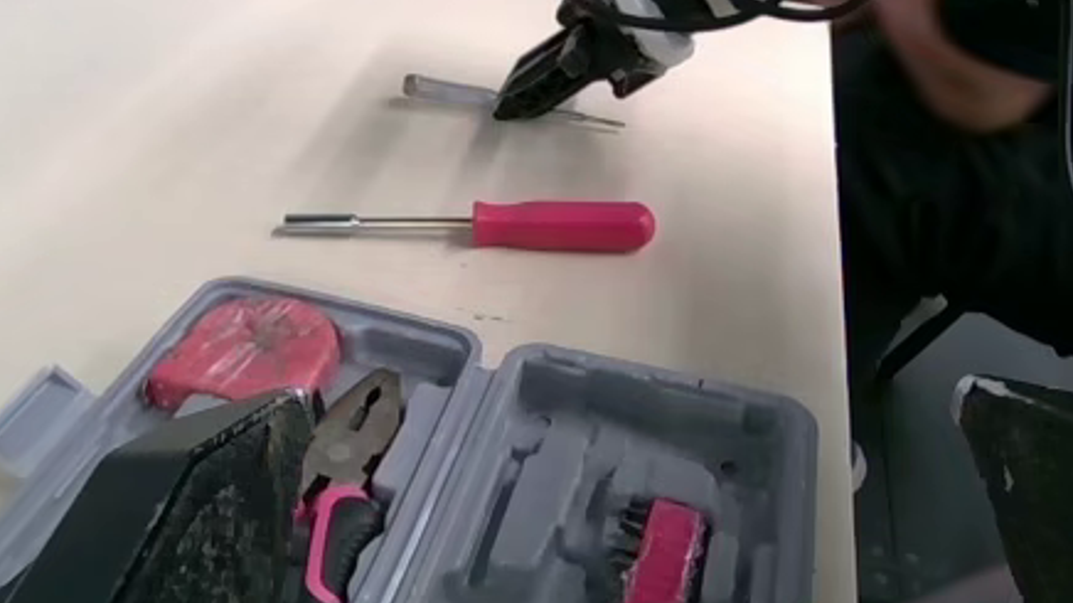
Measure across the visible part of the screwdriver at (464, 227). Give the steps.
Real span ≈ 17.9 cm
Opposite edges: (276, 227), (655, 227)
Span in the image = 655 - 276 = 379 px
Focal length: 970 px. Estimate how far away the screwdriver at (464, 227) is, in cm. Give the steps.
Depth = focal length × real span / span in the image = 970 × 17.9 / 379 = 45.8 cm
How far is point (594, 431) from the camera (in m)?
0.354
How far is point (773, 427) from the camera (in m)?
0.352
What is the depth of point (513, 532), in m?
0.308
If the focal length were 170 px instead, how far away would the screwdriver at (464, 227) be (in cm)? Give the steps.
Depth = focal length × real span / span in the image = 170 × 17.9 / 379 = 8.0 cm
